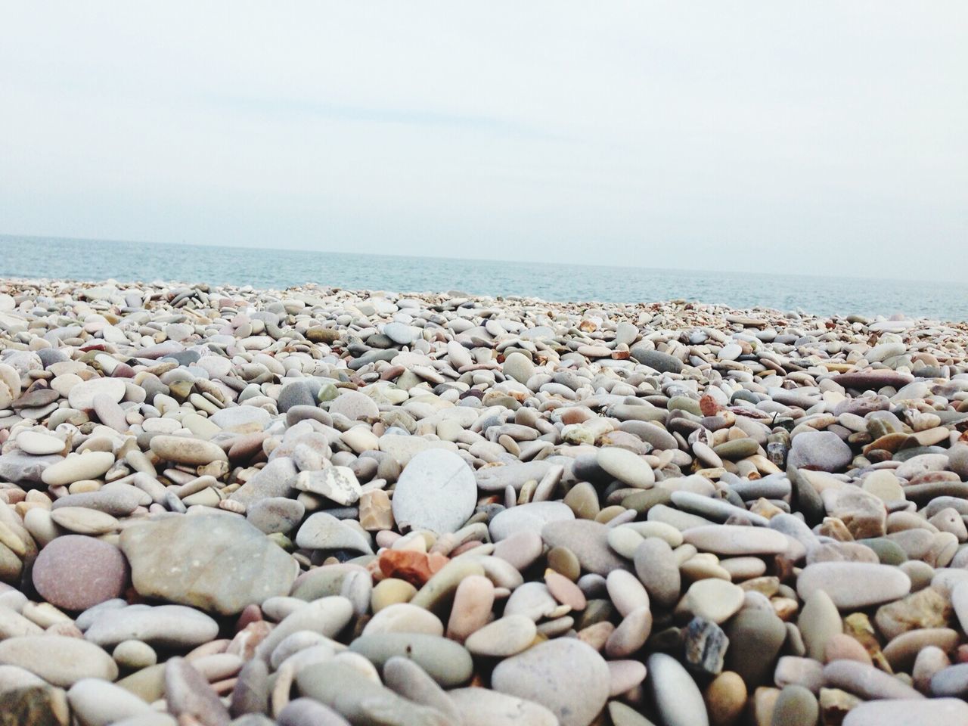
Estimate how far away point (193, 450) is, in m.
0.600
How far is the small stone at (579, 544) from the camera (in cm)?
42.6
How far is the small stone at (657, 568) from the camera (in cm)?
38.2
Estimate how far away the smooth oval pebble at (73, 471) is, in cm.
57.3
